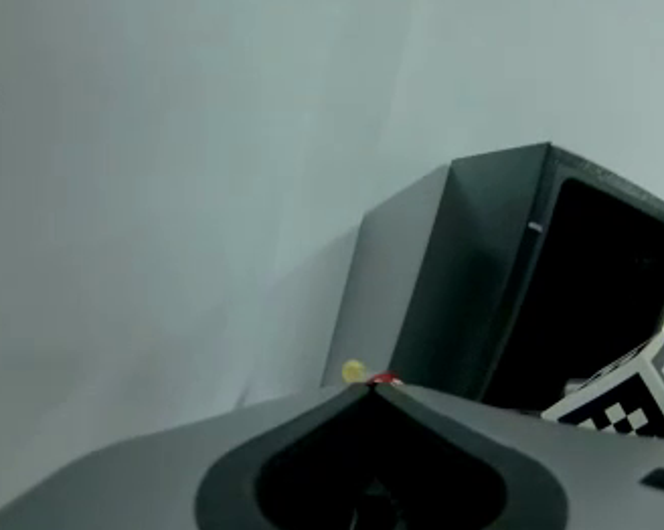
<question>The point at x=333, y=43 and the point at x=525, y=150: which one is nearer to the camera?</question>
<answer>The point at x=525, y=150 sits closer.</answer>
<question>From where this photo was taken, how far away is the point at x=614, y=23? A rough figure will do.</question>
<answer>It's about 0.50 metres away.</answer>
<question>Need to know the nearer one: the point at x=290, y=326 or the point at x=385, y=369.</question>
<answer>the point at x=290, y=326</answer>
<question>Distance, the point at x=466, y=25 to the point at x=290, y=326? A rough figure will do.</question>
<answer>About 0.82 metres.</answer>
